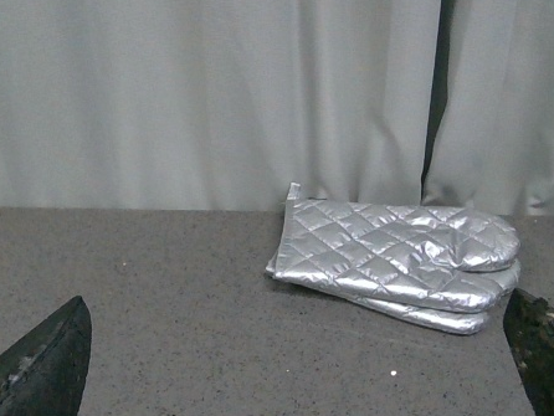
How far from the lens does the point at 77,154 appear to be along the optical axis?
1.962 feet

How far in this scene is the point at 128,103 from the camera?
567 mm

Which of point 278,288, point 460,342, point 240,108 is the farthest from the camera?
point 240,108

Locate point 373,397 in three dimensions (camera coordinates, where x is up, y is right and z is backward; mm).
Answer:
(-157, 79, -410)

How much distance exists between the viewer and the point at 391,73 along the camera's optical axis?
1.811ft

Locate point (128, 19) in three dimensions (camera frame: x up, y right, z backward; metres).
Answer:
(0.201, -0.158, -0.520)

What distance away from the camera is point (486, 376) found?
0.437 m

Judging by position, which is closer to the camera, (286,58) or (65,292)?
(65,292)

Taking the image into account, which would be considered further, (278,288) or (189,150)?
(189,150)

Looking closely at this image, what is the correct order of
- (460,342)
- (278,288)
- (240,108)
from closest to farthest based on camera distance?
1. (460,342)
2. (278,288)
3. (240,108)

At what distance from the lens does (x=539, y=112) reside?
61.0 centimetres

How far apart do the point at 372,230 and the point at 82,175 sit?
14.22 inches

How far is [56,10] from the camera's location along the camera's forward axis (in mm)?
512

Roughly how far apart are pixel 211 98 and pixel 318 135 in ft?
0.438

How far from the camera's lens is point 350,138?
0.604 m

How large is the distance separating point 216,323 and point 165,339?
51 mm

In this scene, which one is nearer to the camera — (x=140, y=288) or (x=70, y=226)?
(x=140, y=288)

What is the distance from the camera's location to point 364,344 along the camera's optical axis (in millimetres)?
460

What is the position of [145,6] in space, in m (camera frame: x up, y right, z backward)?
(0.211, -0.138, -0.514)

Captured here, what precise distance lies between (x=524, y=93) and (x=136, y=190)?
1.583 feet

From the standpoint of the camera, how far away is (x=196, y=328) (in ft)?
1.520

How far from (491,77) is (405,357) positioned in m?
0.320

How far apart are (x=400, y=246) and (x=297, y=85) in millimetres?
212
